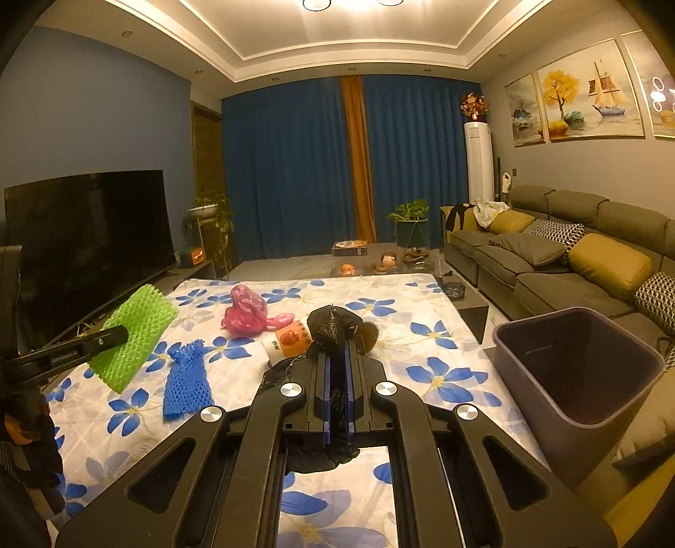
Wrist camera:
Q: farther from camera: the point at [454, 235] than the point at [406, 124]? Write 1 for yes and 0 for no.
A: 0
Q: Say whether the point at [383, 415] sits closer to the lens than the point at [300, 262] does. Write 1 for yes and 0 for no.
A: 1
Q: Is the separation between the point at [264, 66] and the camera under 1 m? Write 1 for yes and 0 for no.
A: 0
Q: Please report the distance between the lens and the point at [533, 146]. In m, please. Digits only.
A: 1.85
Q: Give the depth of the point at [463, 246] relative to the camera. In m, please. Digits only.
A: 2.09
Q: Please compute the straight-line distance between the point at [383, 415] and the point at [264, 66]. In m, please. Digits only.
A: 3.47
